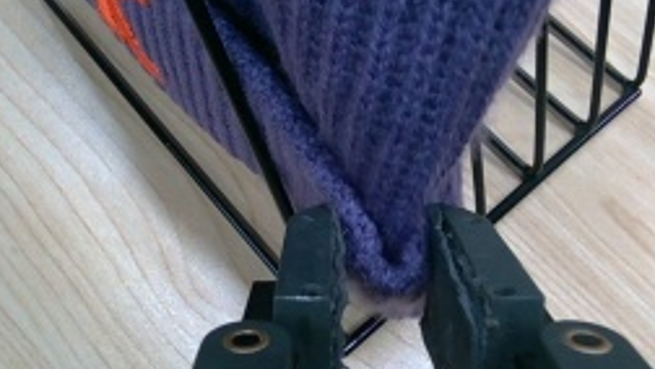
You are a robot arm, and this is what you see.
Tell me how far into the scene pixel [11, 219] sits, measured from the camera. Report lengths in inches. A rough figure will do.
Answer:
8 inches
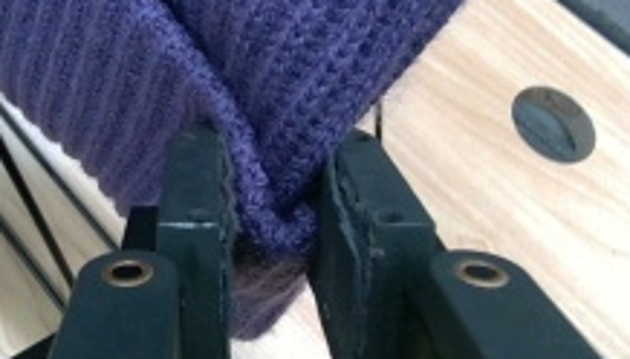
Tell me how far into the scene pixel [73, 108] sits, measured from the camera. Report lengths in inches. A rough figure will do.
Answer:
6 inches
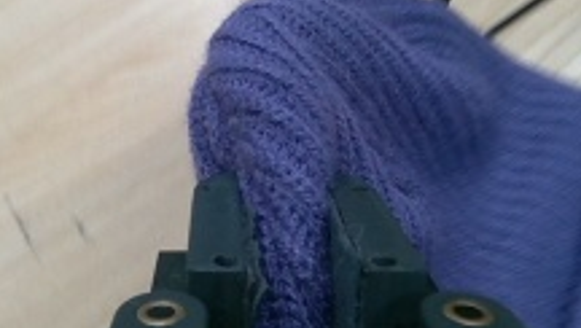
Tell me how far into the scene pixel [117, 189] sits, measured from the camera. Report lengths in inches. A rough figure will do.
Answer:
10 inches
